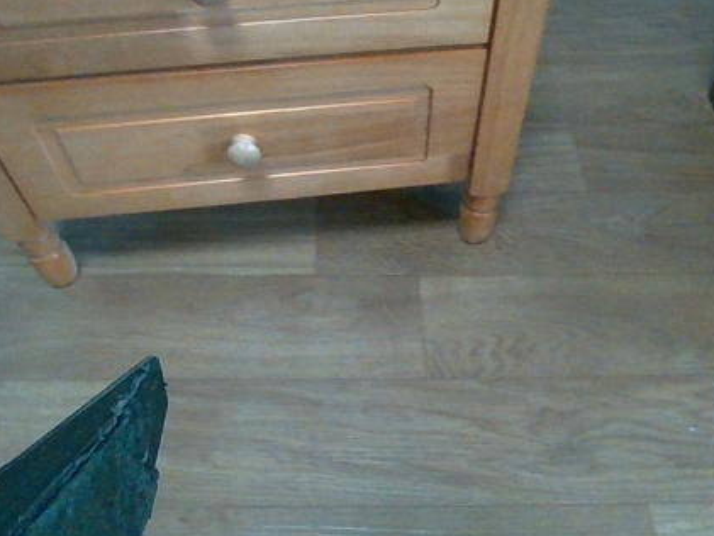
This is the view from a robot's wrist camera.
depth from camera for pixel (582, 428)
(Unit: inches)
I'd estimate 22.6 in.
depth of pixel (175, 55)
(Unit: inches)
I'd say 17.6 in.
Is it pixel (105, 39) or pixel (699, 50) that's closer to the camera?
That would be pixel (105, 39).
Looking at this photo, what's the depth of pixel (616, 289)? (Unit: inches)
It's about 25.5 in away.
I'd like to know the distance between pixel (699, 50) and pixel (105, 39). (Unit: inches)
Straight line: 30.3 in.
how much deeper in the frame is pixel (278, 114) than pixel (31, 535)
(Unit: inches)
Roughly 16.9 in.
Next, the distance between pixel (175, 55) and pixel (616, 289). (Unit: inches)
Roughly 17.9 in.
